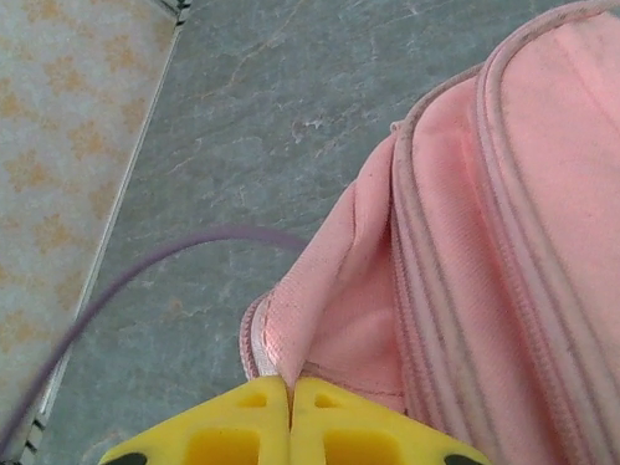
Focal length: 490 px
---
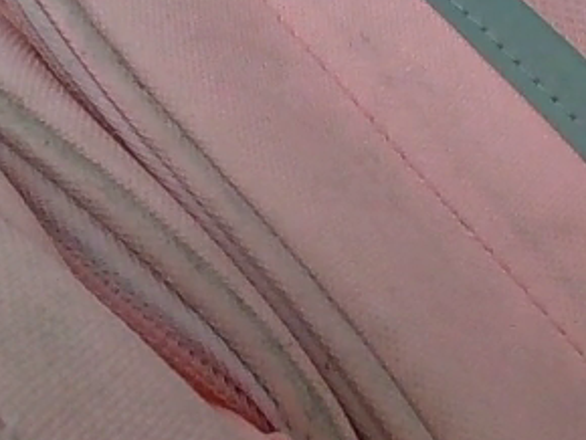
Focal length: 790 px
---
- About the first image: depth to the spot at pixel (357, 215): 5.2 in
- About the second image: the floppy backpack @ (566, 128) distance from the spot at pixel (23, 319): 2.8 in
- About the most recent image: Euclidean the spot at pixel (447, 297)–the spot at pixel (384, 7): 1.6 in
